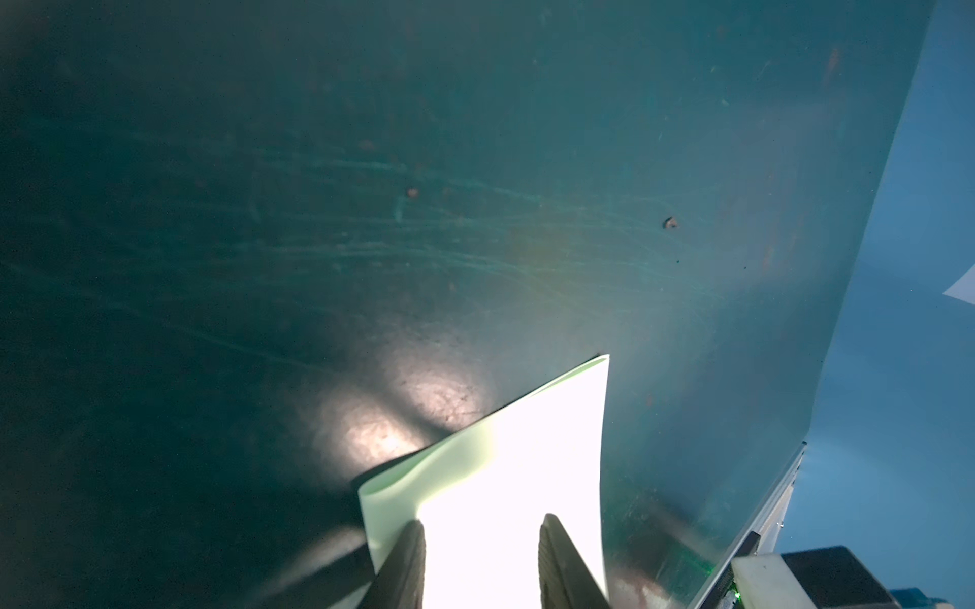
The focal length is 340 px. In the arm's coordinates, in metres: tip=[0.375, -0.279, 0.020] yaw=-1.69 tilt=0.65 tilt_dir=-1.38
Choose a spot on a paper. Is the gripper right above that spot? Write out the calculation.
Paper: pixel (516, 468)
Going straight down, the gripper lands at: (458, 496)
Gap right in the picture ≈ 0.023 m
Gap up in the picture ≈ -0.001 m
Picture right, in the arm's axes = (cos(yaw), sin(yaw)) = (cos(-1.69), sin(-1.69)) = (-0.119, -0.993)
Picture up, in the arm's axes = (-sin(yaw), cos(yaw)) = (0.993, -0.119)
Move = gap right × picture right + gap up × picture up = 0.023 × (-0.119, -0.993) + (-0.001) × (0.993, -0.119) = (-0.004, -0.023) m
Goal = tip + move = (0.375, -0.279) + (-0.004, -0.023) = (0.371, -0.302) m
Distance to move = √((-0.004)² + (-0.023)²) = 0.023 m
Lined up (within 0.02 m)? 0.023 ≥ 0.02, so no
